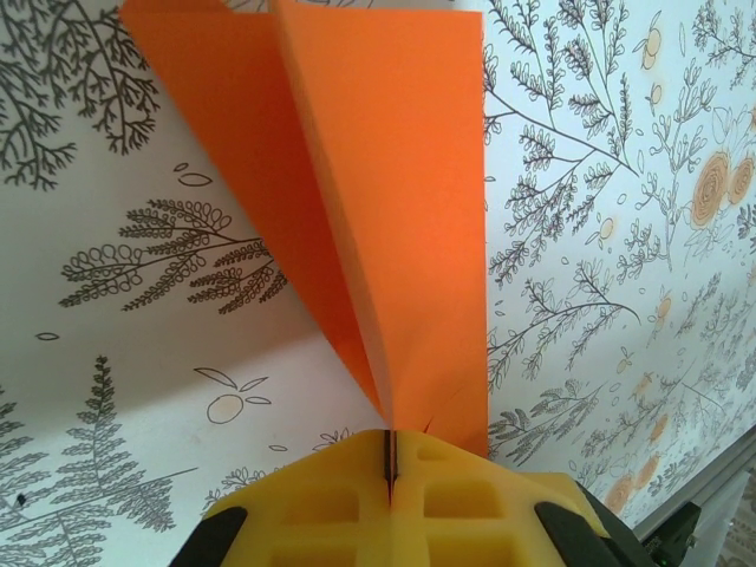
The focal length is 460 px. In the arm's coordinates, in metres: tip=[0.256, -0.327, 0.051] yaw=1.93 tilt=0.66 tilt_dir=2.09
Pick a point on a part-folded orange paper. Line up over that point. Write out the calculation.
Part-folded orange paper: at (337, 118)
Spot straight below the gripper: (305, 377)
Gap right in the image ≈ 0.005 m
Gap up in the image ≈ 0.064 m
Image right, in the arm's axes = (cos(yaw), sin(yaw)) = (cos(1.93), sin(1.93)) = (-0.352, 0.936)
Image up, in the arm's axes = (-sin(yaw), cos(yaw)) = (-0.936, -0.352)
Move = gap right × image right + gap up × image up = 0.005 × (-0.352, 0.936) + 0.064 × (-0.936, -0.352) = (-0.062, -0.018) m
Goal = tip + move = (0.256, -0.327) + (-0.062, -0.018) = (0.194, -0.345) m
Length of the move = √((-0.062)² + (-0.018)²) = 0.065 m
Lined up already (within 0.02 m)? 0.065 ≥ 0.02, so no
